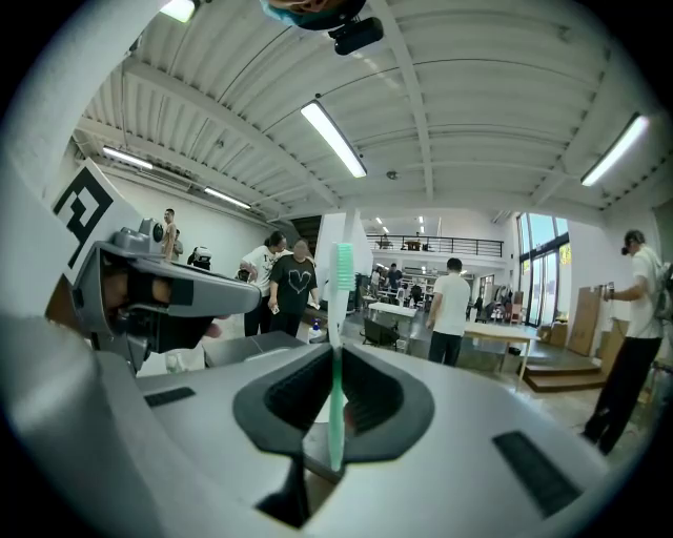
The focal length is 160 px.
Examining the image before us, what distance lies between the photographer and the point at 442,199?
213.0 cm

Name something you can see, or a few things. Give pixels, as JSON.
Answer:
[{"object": "toothbrush", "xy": [342, 316]}]

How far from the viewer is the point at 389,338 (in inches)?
68.95

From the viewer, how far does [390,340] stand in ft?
5.761

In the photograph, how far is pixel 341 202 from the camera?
3.202m
